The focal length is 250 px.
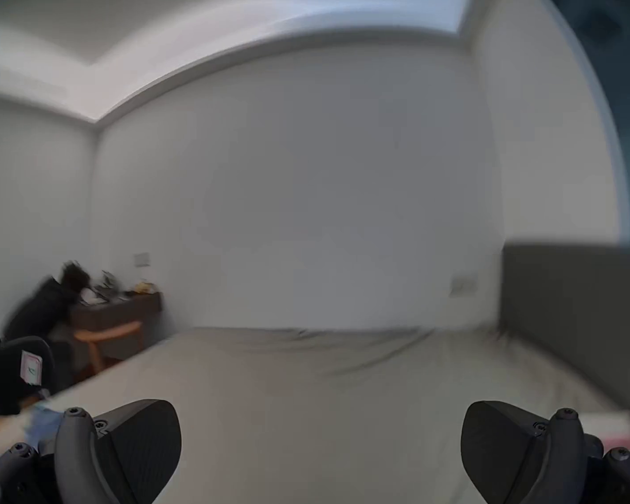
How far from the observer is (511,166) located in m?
1.094

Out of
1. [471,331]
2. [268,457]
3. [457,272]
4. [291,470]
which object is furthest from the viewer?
[457,272]

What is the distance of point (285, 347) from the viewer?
1160 millimetres

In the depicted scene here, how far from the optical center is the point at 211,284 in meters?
1.524

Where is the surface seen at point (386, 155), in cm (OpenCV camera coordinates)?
(40.3, -56.0, 134.7)

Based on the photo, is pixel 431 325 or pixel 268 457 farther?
pixel 431 325

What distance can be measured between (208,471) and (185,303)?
4.419 feet

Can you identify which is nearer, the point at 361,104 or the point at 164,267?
the point at 361,104

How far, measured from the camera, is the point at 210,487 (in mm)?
339

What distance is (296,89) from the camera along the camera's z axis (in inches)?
55.69

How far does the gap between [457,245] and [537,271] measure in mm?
491

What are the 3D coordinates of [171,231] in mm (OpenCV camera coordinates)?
(-989, -164, 1567)

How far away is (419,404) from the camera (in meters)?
0.625

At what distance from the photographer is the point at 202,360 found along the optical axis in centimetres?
101.2

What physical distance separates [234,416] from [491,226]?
5.167ft

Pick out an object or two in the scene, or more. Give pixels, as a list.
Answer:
- dark headboard (615, 325)

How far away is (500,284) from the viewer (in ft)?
4.021

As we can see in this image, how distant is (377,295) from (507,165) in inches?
43.71
